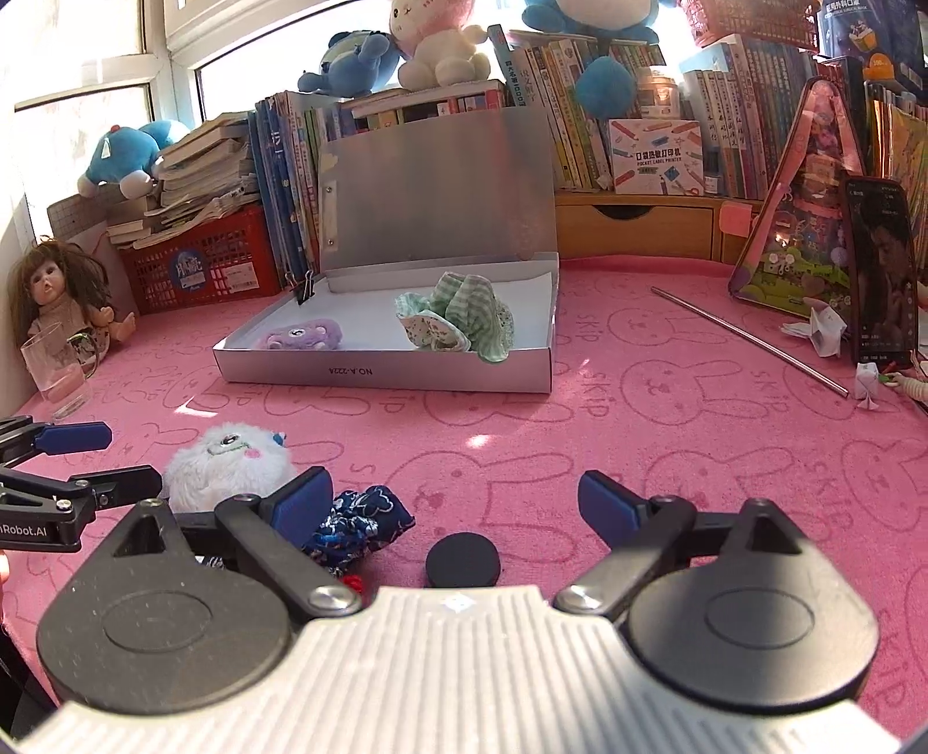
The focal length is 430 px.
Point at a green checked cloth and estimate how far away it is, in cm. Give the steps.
Position in the image: (462, 315)
Edge pixels: (448, 349), (464, 275)
Span in the image = sqrt((464 - 448)^2 + (349 - 275)^2) = 76 px
Physical span ≈ 5.4 cm
Depth = focal length * physical span / span in the image = 430 * 5.4 / 76 = 30.6 cm
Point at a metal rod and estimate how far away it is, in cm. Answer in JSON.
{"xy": [829, 383], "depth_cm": 23.7}
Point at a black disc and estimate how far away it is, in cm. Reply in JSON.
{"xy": [465, 558], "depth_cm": 17.8}
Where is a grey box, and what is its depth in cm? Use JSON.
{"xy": [423, 200], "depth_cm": 51.0}
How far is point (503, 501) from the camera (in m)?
0.21
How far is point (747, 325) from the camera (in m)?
0.34
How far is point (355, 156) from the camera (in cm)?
51.9
